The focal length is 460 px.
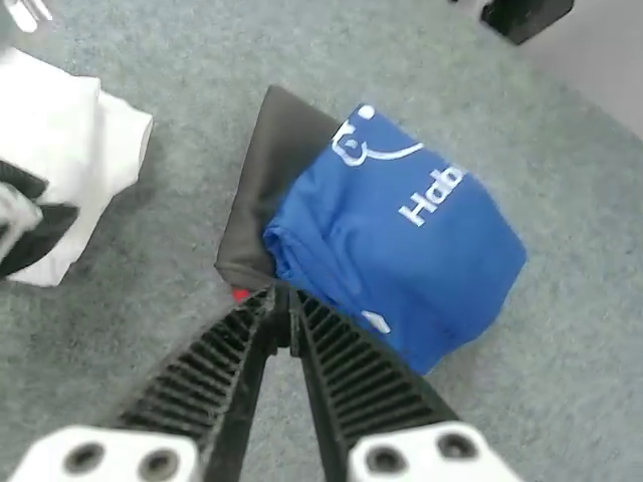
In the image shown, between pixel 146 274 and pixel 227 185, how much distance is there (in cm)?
8.5

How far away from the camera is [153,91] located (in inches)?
12.85

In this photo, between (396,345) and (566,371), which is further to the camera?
(566,371)

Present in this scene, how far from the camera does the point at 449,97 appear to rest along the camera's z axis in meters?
0.412

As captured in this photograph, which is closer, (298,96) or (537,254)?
(298,96)

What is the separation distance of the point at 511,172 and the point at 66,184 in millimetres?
363

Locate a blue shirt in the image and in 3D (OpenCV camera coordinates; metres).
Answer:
[402,252], at (0.057, 0.011, 0.300)

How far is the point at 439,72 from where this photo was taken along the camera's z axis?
41.1 centimetres

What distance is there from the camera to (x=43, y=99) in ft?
0.918

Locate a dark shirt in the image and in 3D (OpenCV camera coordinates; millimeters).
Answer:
(272, 171), at (-30, -44, 313)

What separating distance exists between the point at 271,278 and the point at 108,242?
11.2 cm

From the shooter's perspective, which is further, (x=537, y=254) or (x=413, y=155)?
(x=537, y=254)

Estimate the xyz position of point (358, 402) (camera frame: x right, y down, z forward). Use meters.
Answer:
(0.008, 0.032, 0.089)

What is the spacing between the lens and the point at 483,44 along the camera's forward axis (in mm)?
433

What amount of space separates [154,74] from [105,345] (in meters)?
0.190

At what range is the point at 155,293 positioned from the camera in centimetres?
30.8

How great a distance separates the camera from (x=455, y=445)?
0.078 m

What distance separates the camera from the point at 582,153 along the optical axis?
457mm

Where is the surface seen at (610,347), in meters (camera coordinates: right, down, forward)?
(0.280, 0.107, 0.435)
